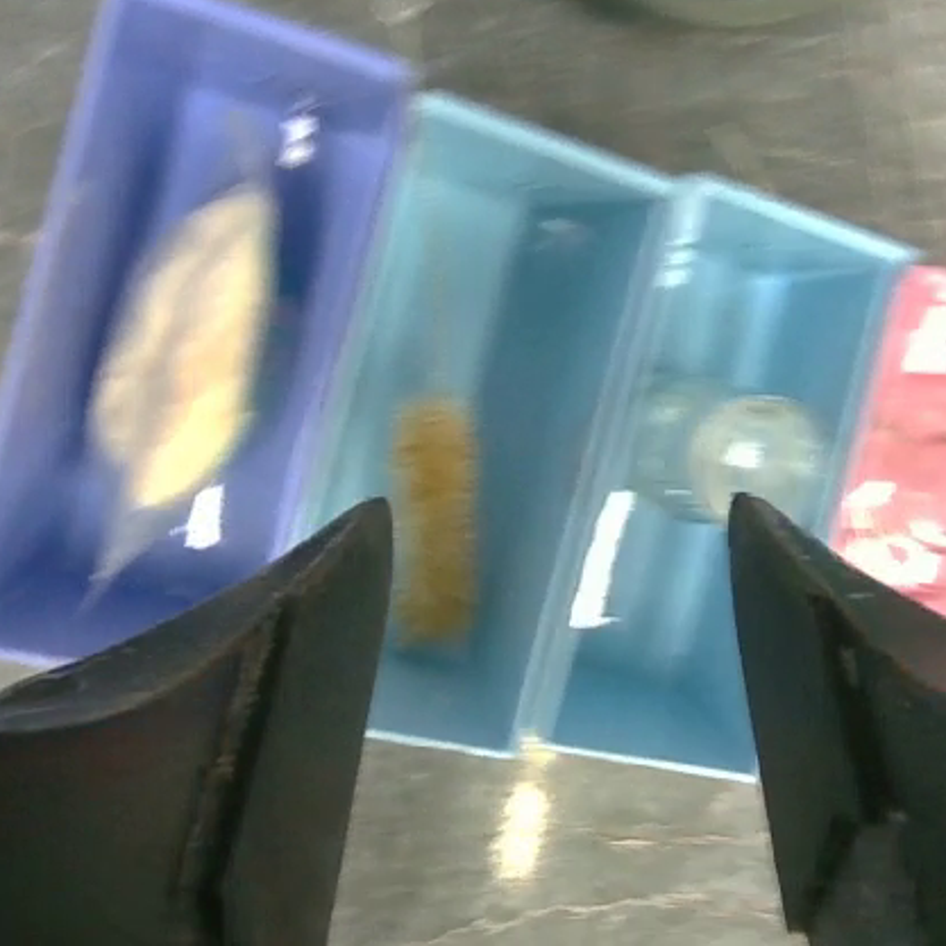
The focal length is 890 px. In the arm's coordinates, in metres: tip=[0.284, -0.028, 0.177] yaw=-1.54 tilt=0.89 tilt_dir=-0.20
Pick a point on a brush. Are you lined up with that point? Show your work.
Brush: pixel (436, 448)
Going straight down, the gripper lands at: (457, 458)
Gap right in the image: about -0.007 m
Gap up in the image: about 0.003 m
Image right, in the arm's axes = (cos(yaw), sin(yaw)) = (cos(-1.54), sin(-1.54)) = (0.031, -1.000)
Image up, in the arm's axes = (-sin(yaw), cos(yaw)) = (1.000, 0.031)
Move = gap right * image right + gap up * image up = -0.007 * (0.031, -1.000) + 0.003 * (1.000, 0.031) = (0.003, 0.007) m
Goal = tip + move = (0.284, -0.028) + (0.003, 0.007) = (0.287, -0.021) m
Distance to move = sqrt(0.003^2 + 0.007^2) = 0.008 m
Lined up (within 0.02 m)? 0.008 < 0.02, so yes
